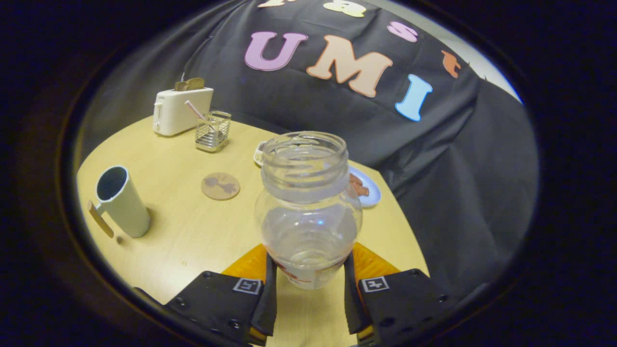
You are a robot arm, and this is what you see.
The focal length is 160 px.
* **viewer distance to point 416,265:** 0.289 m
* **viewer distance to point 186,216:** 0.207 m
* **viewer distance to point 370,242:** 0.318 m
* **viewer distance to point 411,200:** 0.833 m
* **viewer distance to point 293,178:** 0.065 m
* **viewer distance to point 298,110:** 0.657 m
